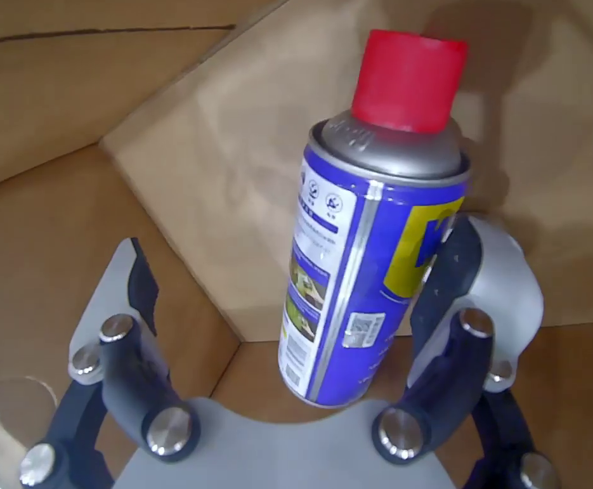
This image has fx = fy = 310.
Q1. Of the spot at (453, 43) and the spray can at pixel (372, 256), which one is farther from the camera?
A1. The spray can at pixel (372, 256).

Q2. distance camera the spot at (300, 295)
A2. 13.6 cm.

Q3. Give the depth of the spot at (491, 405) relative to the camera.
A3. 7.9 cm.

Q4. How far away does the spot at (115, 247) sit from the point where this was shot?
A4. 21.8 cm.

